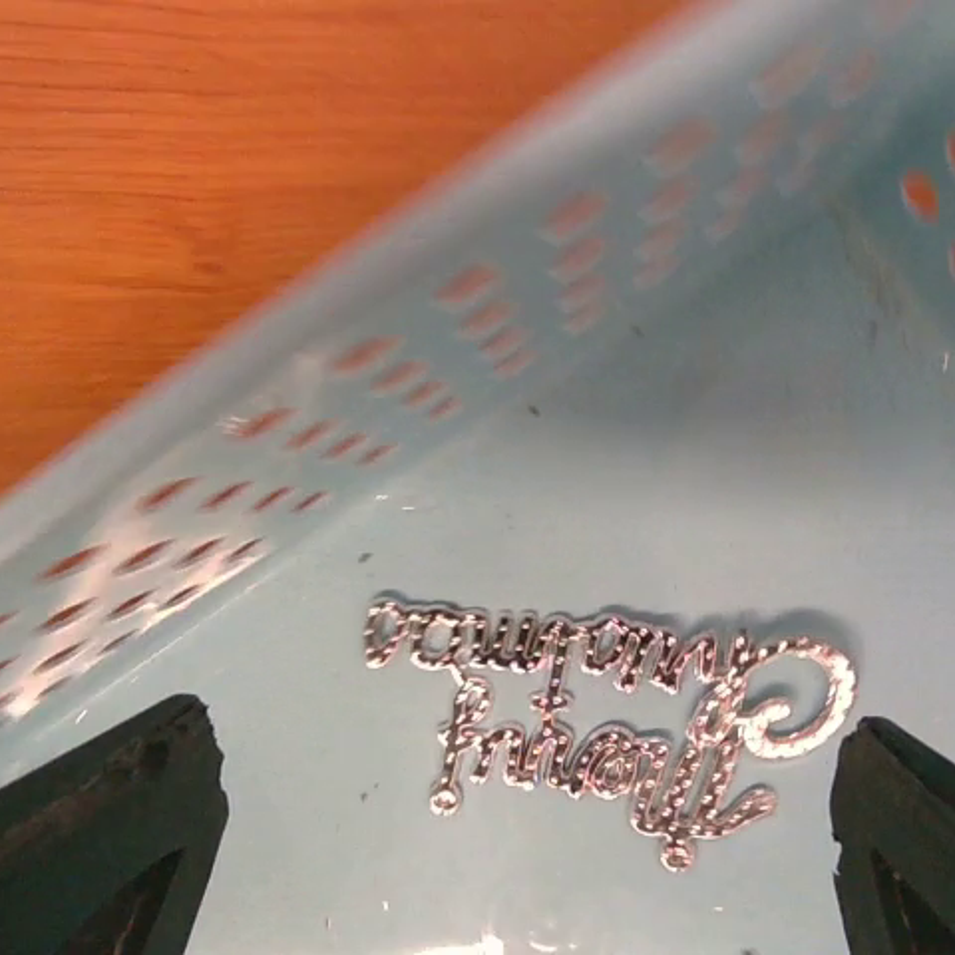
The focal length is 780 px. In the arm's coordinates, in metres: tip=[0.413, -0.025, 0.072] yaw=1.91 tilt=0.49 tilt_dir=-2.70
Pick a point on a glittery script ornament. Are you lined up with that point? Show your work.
Glittery script ornament: at (677, 790)
Spot straight below the gripper: (555, 632)
Error right in the picture ≈ 0.024 m
Error up in the picture ≈ -0.033 m
Picture right, in the arm's axes = (cos(yaw), sin(yaw)) = (cos(1.91), sin(1.91)) = (-0.333, 0.943)
Picture up, in the arm's axes = (-sin(yaw), cos(yaw)) = (-0.943, -0.333)
Move = error right · picture right + error up · picture up = 0.024 · (-0.333, 0.943) + (-0.033) · (-0.943, -0.333) = (0.023, 0.034) m
New position = tip + move = (0.413, -0.025) + (0.023, 0.034) = (0.436, 0.009) m
Length of the move = √(0.023² + 0.034²) = 0.041 m
Lined up (within 0.02 m)? 0.041 ≥ 0.02, so no
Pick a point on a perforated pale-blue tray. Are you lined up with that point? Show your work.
Perforated pale-blue tray: at (774, 343)
Spot straight below the gripper: (555, 632)
Error right in the picture ≈ 0.044 m
Error up in the picture ≈ 0.059 m
Picture right, in the arm's axes = (cos(yaw), sin(yaw)) = (cos(1.91), sin(1.91)) = (-0.333, 0.943)
Picture up, in the arm's axes = (-sin(yaw), cos(yaw)) = (-0.943, -0.333)
Move = error right · picture right + error up · picture up = 0.044 · (-0.333, 0.943) + 0.059 · (-0.943, -0.333) = (-0.070, 0.022) m
New position = tip + move = (0.413, -0.025) + (-0.070, 0.022) = (0.343, -0.003) m
Length of the move = √((-0.070)² + 0.022²) = 0.073 m
Lined up (within 0.02 m)? 0.073 ≥ 0.02, so no
